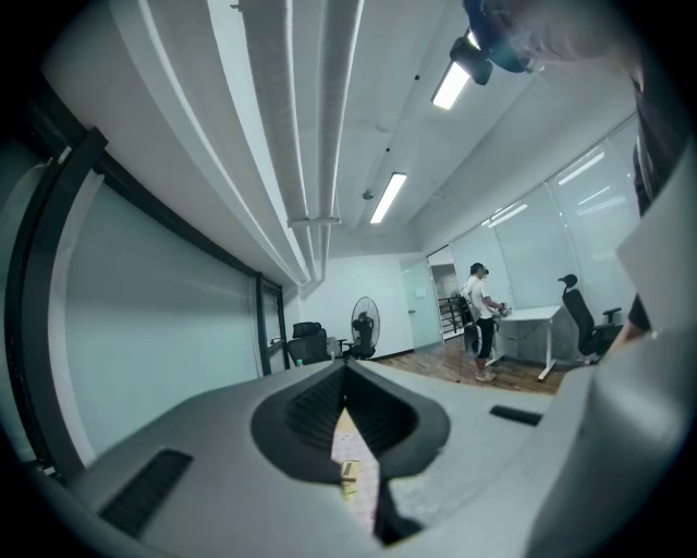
Input: The spot at pixel (x=420, y=271) — depth (metres)?
Output: 3.94 m
Input: At what distance from the camera does the spot at pixel (x=484, y=264) appear (metres)?
Output: 2.46 m
Input: Which is farther out, the spot at pixel (x=419, y=286) or the spot at pixel (x=462, y=252)?
Output: the spot at pixel (x=419, y=286)
Input: Depth reading at the spot at pixel (x=285, y=329) (metres)?
Output: 2.33 m
Input: Camera-to-spot at pixel (x=286, y=298) range (metres)?
Output: 2.44 m
Input: Depth reading at the spot at pixel (x=460, y=195) (metres)?
Output: 2.65 m
Input: Quick check: how far is the spot at pixel (x=286, y=298) from the spot at pixel (x=285, y=329) (metres)?
Output: 0.48 m
Input: Estimate, in the real 3D scene, the distance from the spot at pixel (x=420, y=271) to the spot at pixel (x=419, y=286). Report lengths in metres.
Output: 0.37 m
